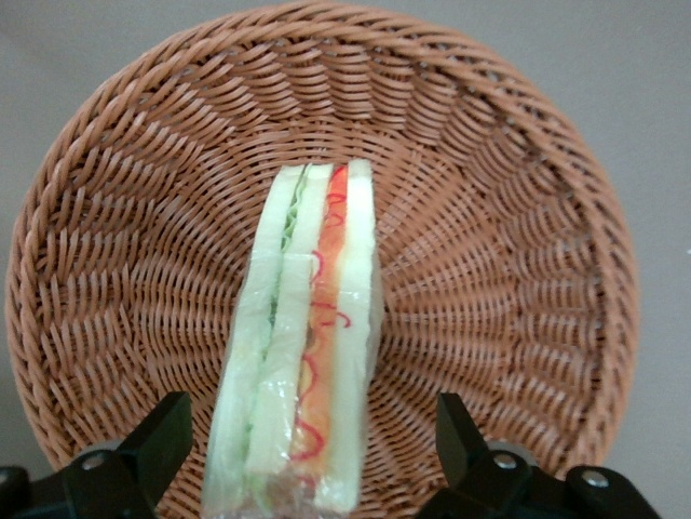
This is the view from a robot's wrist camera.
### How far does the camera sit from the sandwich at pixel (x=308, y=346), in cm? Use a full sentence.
The camera sees the sandwich at pixel (x=308, y=346) at a depth of 14.2cm.

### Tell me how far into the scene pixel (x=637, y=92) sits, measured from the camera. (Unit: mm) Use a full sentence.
Pixel (x=637, y=92) has a depth from the camera of 224mm.

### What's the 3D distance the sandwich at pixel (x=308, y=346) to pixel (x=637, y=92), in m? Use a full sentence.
The vector from the sandwich at pixel (x=308, y=346) to pixel (x=637, y=92) has a length of 0.224m.

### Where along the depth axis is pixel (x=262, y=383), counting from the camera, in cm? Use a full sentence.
Measured from the camera, pixel (x=262, y=383) is 13.5cm away.

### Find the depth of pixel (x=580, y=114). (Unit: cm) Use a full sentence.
Pixel (x=580, y=114) lies at roughly 22.7cm from the camera.

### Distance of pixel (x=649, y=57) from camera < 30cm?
yes

